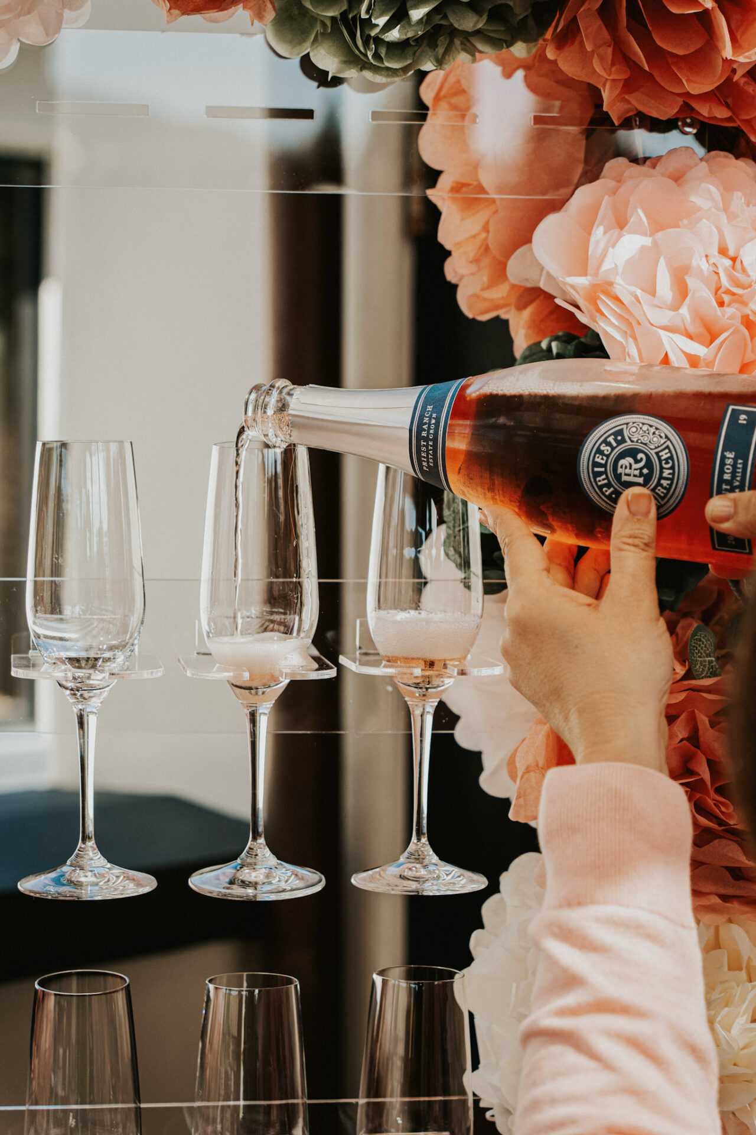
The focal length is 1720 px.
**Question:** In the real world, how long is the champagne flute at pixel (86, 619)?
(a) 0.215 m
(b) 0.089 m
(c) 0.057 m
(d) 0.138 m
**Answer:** a

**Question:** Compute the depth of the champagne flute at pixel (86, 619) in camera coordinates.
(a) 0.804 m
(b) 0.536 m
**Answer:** a

